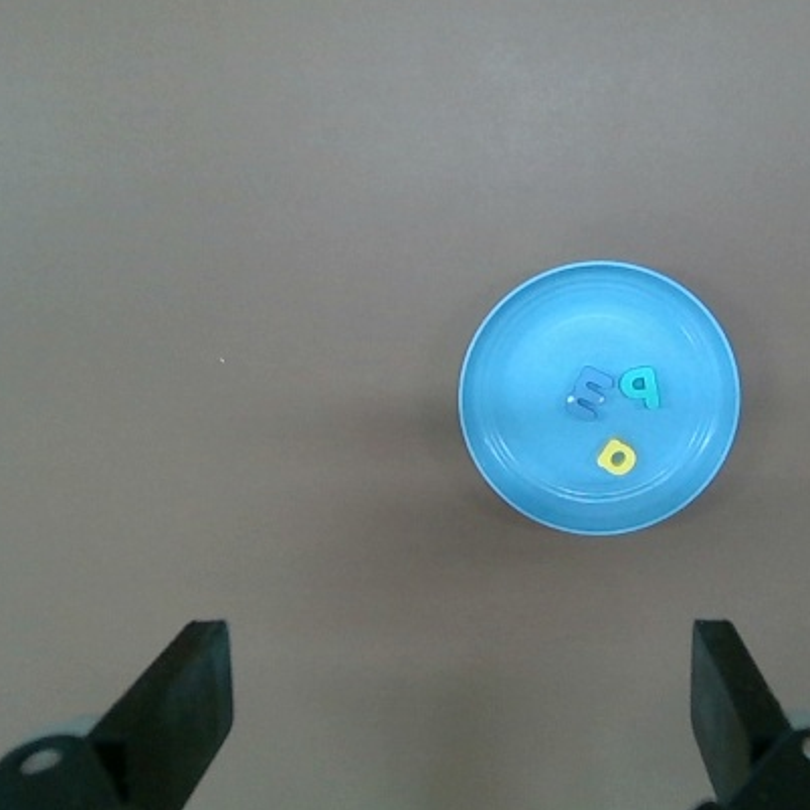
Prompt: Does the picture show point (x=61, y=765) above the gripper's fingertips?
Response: no

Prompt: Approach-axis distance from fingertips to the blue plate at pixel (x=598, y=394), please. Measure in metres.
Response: 0.404 metres

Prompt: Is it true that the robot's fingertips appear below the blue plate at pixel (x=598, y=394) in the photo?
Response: yes

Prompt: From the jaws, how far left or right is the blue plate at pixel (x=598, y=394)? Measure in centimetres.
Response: right by 7.2 centimetres

